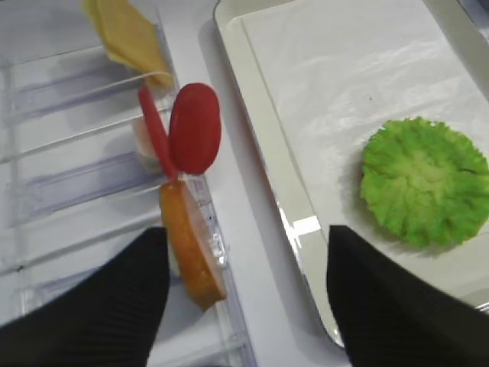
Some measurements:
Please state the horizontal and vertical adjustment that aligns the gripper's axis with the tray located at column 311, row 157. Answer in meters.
0.07 m to the right / 0.05 m down
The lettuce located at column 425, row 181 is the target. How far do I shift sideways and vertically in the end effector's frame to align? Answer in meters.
0.16 m to the right / 0.06 m down
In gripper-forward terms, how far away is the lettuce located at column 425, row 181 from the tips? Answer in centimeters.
20 cm
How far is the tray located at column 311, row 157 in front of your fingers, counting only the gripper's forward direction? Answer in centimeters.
24 cm
